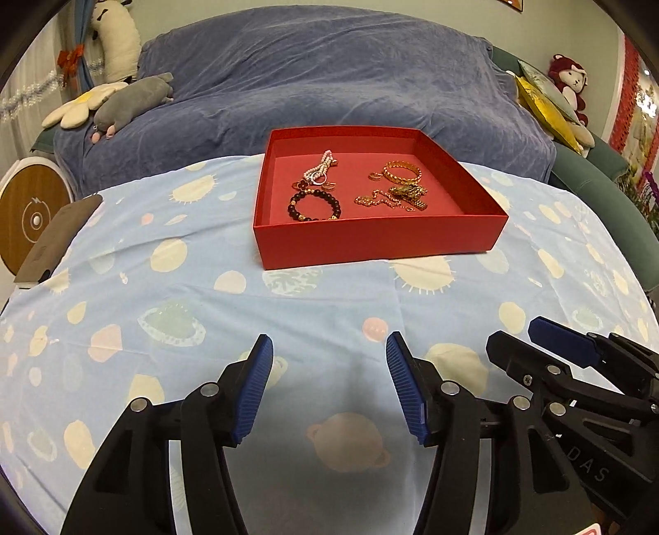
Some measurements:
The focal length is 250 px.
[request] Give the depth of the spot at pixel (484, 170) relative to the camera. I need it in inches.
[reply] 15.5 inches from the camera.
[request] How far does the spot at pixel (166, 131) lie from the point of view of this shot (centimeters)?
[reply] 63.1 centimeters, roughly.
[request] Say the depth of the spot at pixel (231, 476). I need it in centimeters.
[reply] About 11.3 centimeters from the camera.
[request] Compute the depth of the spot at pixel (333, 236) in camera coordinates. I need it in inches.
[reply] The depth is 7.9 inches.
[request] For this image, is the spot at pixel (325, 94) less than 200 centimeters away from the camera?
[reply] yes
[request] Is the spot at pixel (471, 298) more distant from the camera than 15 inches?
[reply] no
